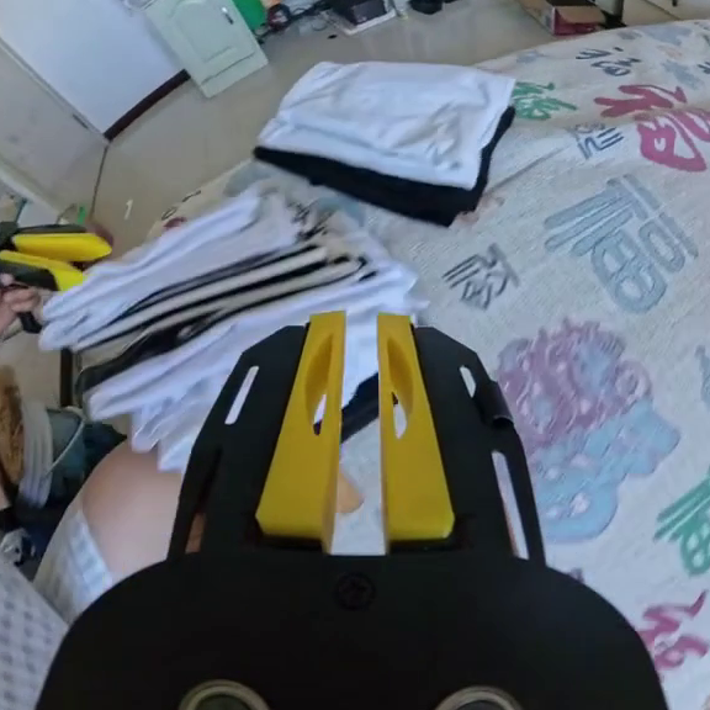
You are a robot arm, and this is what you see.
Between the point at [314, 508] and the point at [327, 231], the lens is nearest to the point at [314, 508].
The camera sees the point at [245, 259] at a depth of 24 cm.
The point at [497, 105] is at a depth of 27 cm.
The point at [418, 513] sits 6 cm from the camera.
